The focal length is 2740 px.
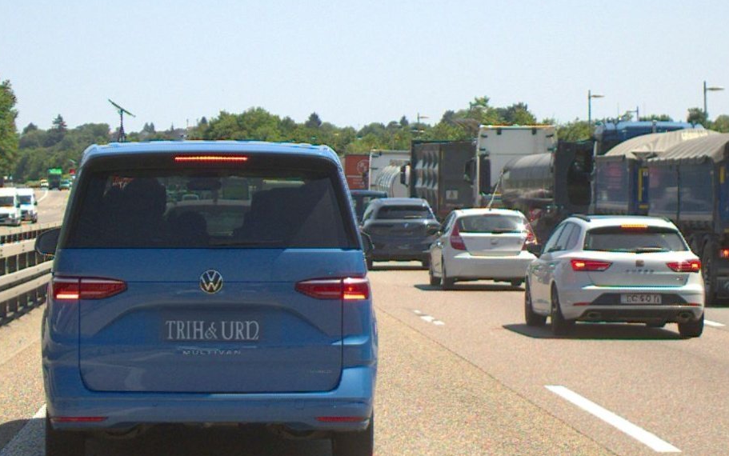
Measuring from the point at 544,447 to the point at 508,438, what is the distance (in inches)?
28.0

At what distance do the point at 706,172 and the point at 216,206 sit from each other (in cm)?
3180

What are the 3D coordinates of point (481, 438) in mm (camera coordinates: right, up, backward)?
(787, -1408, -18491)

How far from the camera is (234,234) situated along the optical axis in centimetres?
1477

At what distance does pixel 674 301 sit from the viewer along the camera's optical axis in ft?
103

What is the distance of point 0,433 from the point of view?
18740mm

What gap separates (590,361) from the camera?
2772cm

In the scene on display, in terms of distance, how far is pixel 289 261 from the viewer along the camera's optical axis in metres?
14.7

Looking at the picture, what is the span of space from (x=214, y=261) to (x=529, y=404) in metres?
7.49

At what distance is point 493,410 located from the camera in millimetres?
20792

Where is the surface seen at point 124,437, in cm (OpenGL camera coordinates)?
(-126, -109, -1440)

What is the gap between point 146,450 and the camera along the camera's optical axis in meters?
15.2

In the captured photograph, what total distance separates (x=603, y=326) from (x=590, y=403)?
1017cm

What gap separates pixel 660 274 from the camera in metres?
31.4

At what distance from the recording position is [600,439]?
18530mm

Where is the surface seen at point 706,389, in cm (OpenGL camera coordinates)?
(295, -138, -2382)

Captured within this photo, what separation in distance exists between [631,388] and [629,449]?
6.04 m
